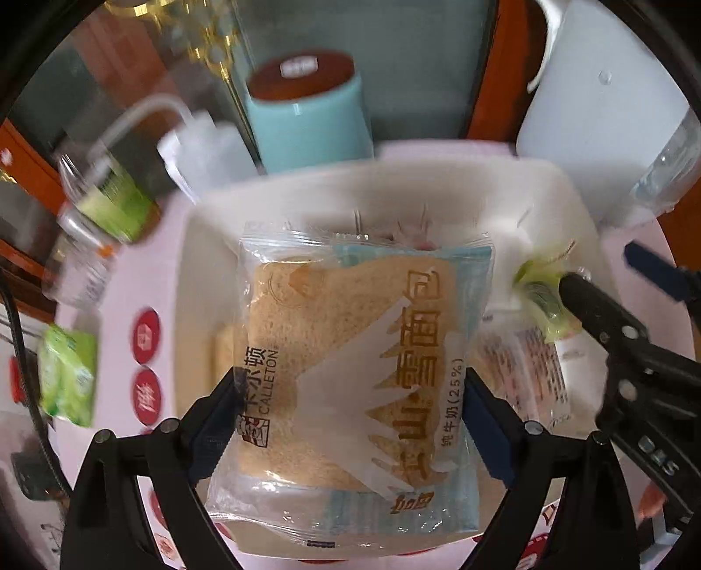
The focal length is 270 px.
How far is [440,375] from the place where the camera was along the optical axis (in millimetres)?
95

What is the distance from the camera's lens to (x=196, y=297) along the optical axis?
17.1cm

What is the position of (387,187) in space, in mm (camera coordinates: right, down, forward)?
(28, -80, 185)

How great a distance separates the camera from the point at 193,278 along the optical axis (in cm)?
17.0

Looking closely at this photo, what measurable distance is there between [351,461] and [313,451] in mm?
15

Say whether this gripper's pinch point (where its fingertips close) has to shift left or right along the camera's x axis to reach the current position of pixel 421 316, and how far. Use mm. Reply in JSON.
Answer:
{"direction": "right", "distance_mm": 28}

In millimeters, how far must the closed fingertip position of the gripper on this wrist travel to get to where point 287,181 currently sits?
125

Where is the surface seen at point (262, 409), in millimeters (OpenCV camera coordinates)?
(-32, 42, 92)

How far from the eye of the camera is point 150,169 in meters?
0.268

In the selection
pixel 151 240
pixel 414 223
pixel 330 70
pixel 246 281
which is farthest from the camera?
pixel 151 240

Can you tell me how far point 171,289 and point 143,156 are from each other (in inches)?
7.80

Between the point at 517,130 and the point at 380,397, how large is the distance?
1.319 ft

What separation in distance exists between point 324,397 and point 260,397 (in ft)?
0.081

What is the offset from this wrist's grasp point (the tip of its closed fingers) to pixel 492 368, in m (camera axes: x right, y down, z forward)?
(0.100, 0.015, 0.033)

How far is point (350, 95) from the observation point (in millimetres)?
155

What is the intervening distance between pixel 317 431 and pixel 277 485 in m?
0.033

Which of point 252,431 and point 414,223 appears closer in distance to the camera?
point 252,431

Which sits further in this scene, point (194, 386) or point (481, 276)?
point (194, 386)

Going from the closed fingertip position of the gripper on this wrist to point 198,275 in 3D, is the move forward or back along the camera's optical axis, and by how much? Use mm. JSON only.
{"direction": "forward", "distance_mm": 46}

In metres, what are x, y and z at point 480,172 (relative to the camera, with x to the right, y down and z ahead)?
(0.102, -0.096, 0.174)

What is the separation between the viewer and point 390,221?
224 mm

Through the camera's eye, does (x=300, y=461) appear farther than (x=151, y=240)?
No

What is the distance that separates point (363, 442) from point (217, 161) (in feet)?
0.702

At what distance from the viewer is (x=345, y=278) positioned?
0.339 feet

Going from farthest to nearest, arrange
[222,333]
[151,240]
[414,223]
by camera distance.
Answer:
1. [151,240]
2. [414,223]
3. [222,333]

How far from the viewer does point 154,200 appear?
27.9cm

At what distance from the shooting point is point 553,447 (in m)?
0.054
